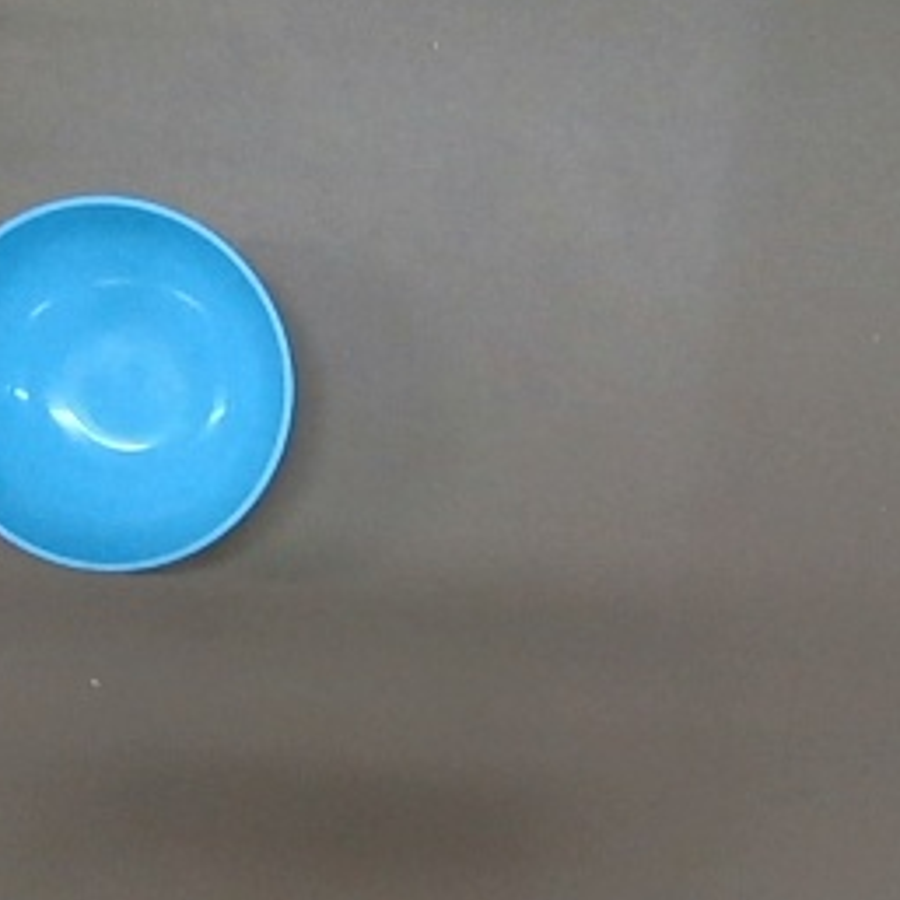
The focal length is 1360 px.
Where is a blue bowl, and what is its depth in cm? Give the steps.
Pixel: (110, 355)
Endpoints: (106, 197), (106, 569)
Apparent size = 569 - 197 = 372 px
True size: about 13.6 cm
Distance from the camera = focal length * true size / apparent size = 1360 * 13.6 / 372 = 49.7 cm
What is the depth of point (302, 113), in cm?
52.1
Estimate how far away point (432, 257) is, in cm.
53.1
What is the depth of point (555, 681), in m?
0.56
